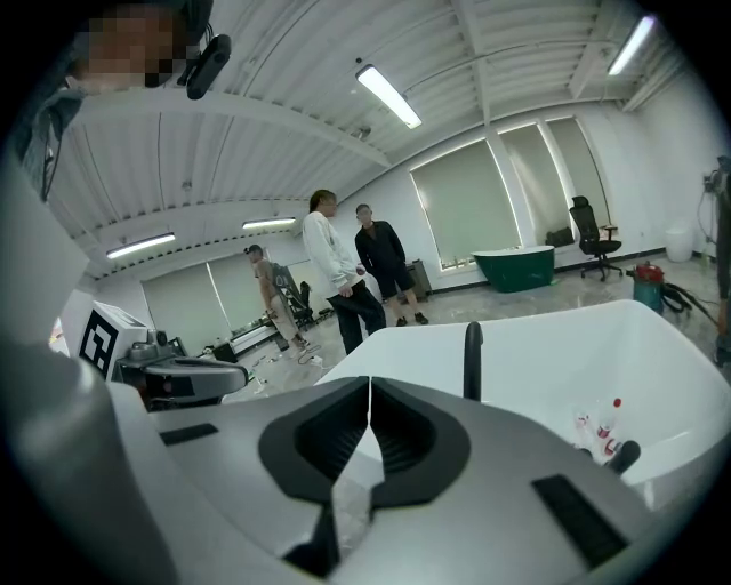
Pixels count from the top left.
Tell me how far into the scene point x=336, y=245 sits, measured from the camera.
about 1.32 metres
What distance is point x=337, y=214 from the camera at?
about 4.21 metres
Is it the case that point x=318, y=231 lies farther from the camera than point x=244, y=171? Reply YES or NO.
NO
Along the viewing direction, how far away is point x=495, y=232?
about 2.64 metres
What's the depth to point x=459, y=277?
about 3.15 metres
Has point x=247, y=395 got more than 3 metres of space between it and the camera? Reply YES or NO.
NO
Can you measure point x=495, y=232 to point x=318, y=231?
about 3.10 metres
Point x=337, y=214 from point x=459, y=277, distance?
about 3.28 metres
